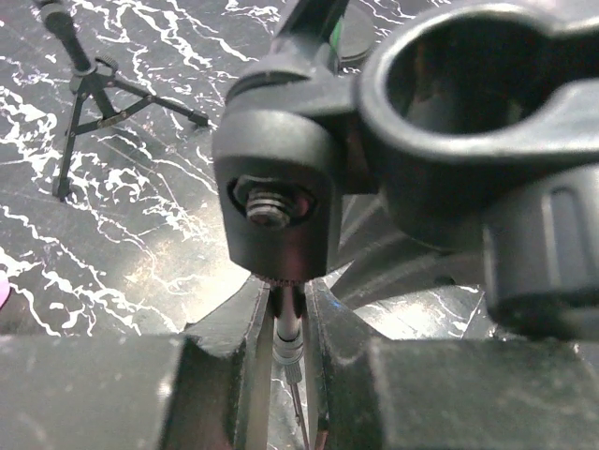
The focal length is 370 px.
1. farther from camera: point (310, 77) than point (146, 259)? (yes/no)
No.
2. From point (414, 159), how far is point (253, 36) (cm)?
Approximately 51.5 cm.
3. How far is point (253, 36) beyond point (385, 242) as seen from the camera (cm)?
Approximately 33.7 cm.
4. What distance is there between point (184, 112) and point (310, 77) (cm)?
Approximately 38.3 cm.
